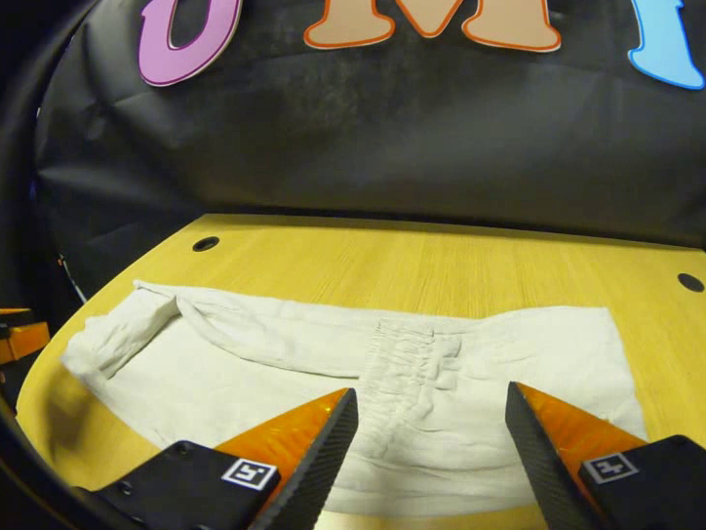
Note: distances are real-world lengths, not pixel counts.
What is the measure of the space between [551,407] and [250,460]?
0.120 meters

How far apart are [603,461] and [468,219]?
0.497 m

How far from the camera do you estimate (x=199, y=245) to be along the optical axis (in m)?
0.566

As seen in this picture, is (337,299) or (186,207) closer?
(337,299)

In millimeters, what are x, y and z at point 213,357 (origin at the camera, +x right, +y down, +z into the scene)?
(-153, 107, 295)

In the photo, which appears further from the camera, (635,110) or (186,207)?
(186,207)

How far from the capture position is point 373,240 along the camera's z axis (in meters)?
0.515

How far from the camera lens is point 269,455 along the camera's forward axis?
88 millimetres

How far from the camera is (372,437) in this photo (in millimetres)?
188

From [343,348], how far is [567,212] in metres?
0.426

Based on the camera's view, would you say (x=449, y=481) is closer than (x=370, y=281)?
Yes

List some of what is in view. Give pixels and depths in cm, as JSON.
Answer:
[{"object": "yellow wooden table", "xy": [681, 363], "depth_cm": 18.6}]

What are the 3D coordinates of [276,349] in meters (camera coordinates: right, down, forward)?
(-0.081, 0.096, 0.303)

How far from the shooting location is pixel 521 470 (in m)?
0.147

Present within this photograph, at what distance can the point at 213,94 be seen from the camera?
46.5 centimetres

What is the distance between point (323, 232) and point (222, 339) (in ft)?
0.993

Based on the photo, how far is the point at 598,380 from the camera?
0.184 metres

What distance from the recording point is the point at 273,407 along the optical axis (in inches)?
9.34
